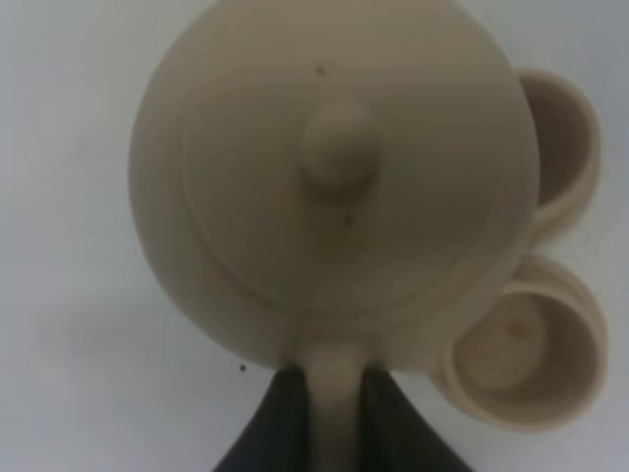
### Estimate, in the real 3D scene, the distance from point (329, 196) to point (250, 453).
2.9 inches

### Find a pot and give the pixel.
(334, 246)

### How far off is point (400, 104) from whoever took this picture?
5.6 inches

